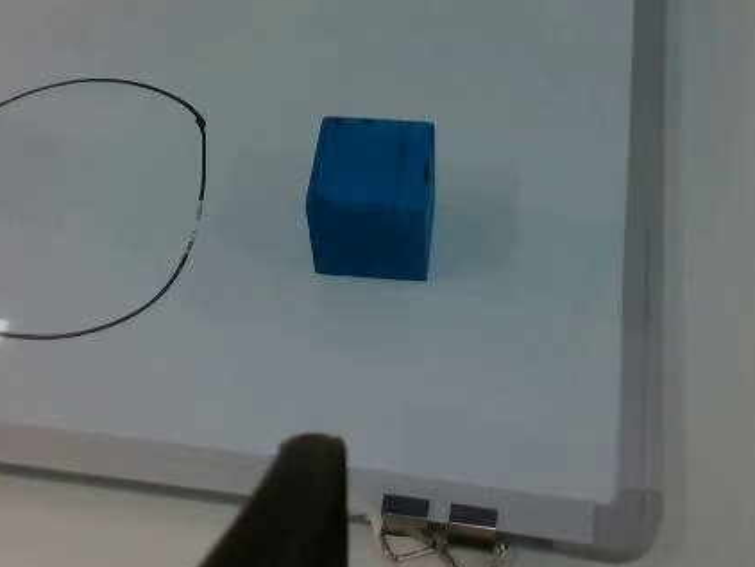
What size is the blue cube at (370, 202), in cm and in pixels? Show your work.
Actual size ≈ 6.6 cm
Edges: (366, 276), (375, 120)
Size in pixels = √((375 - 366)² + (276 - 120)²) = 156 px
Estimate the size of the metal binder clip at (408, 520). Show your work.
Actual size ≈ 2.1 cm
Edges: (408, 498), (408, 558)
Size in pixels = 558 - 498 = 60 px
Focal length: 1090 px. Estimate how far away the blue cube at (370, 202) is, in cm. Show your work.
Distance from the camera = focal length · actual size / size in pixels = 1090 · 6.6 / 156 = 46.1 cm
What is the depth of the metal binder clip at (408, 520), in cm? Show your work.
Distance from the camera = focal length · actual size / size in pixels = 1090 · 2.1 / 60 = 38.1 cm
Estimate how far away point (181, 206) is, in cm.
49.9
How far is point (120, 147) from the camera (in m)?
0.524
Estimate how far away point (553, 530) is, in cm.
39.3
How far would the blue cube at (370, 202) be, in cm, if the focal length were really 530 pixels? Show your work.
Distance from the camera = focal length · actual size / size in pixels = 530 · 6.6 / 156 = 22.4 cm
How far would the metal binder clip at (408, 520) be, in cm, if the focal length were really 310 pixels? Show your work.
Distance from the camera = focal length · actual size / size in pixels = 310 · 2.1 / 60 = 10.8 cm
